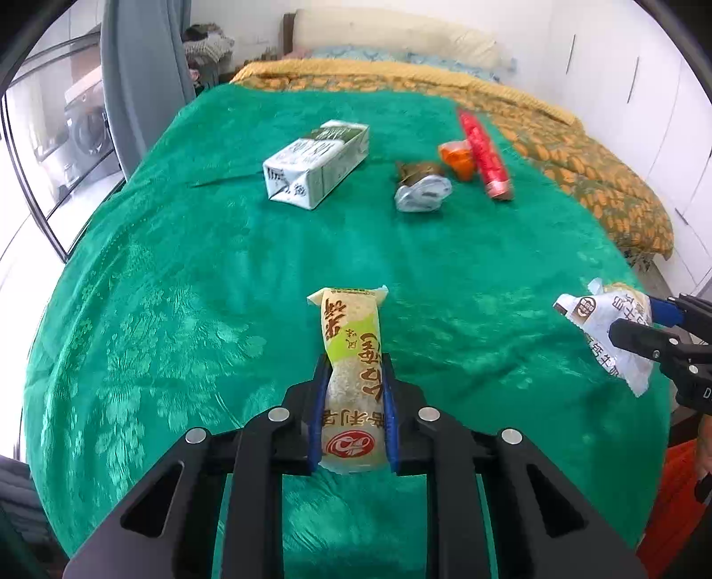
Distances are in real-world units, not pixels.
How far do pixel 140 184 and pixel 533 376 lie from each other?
1.455ft

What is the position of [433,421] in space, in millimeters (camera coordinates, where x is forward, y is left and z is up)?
(73, -23, -37)

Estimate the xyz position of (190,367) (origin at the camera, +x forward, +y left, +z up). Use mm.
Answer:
(129, 92, -39)

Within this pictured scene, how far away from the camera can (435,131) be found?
1.251 feet

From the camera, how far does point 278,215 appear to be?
0.212m

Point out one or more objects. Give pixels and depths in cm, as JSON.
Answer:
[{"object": "orange wrapper", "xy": [458, 158], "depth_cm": 26.2}, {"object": "red stick packet", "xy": [484, 156], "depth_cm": 25.0}, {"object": "green cloth", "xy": [222, 276], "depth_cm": 17.0}]

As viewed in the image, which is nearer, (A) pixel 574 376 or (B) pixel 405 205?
(A) pixel 574 376

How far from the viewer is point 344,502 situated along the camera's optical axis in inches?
3.77

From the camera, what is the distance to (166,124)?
3.522ft

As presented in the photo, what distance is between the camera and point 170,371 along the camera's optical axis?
126 mm

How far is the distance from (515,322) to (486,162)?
0.195m

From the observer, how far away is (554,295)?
0.178 metres

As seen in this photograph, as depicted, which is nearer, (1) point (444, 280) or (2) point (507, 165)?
(1) point (444, 280)

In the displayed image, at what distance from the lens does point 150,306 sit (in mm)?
151

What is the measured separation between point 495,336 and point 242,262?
17.4cm

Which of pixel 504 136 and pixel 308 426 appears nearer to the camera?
pixel 308 426

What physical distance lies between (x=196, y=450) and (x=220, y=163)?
321mm

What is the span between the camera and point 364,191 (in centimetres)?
24.0
